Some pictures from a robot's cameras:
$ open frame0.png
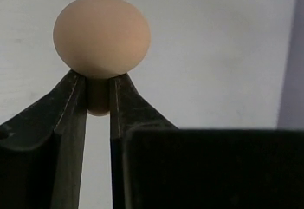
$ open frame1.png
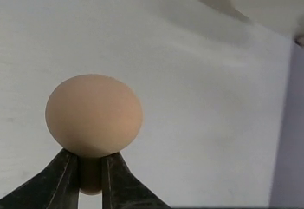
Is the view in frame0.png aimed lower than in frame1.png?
yes
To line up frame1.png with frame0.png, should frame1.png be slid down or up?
up
